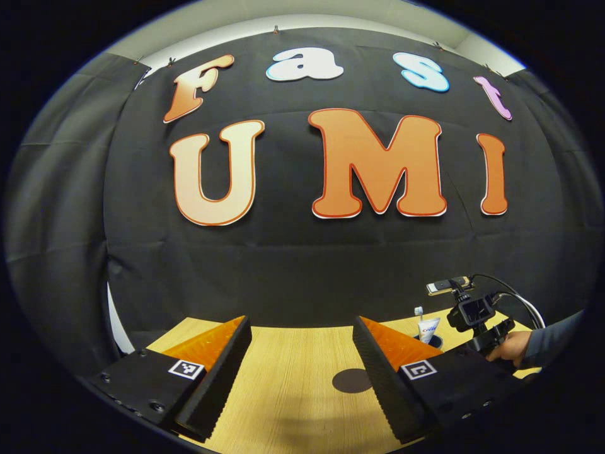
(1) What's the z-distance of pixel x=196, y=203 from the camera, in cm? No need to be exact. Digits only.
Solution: 51
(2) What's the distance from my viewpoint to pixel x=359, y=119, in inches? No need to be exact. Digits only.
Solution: 18
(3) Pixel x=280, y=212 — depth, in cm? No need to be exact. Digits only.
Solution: 50
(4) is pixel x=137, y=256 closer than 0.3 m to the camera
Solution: no
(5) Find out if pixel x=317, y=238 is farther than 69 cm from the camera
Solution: no
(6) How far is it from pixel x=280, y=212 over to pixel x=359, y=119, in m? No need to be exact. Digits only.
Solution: 0.35
